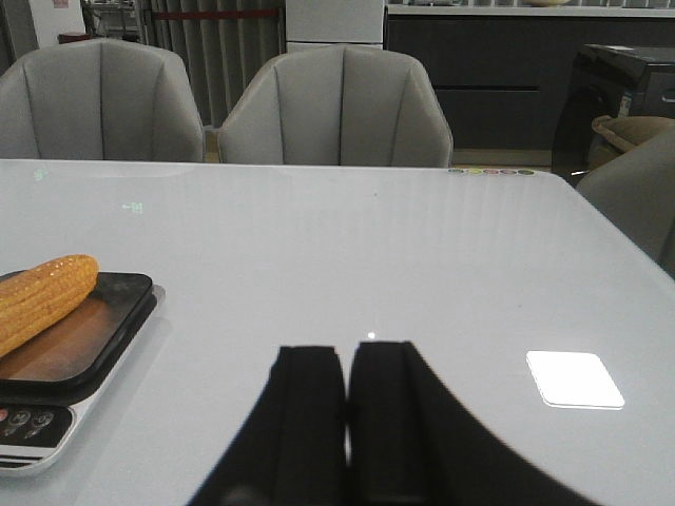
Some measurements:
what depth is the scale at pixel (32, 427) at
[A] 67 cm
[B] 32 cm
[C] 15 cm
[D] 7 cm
B
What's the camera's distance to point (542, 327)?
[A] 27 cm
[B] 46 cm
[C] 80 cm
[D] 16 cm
B
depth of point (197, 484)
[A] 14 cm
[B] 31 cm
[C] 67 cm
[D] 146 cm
B
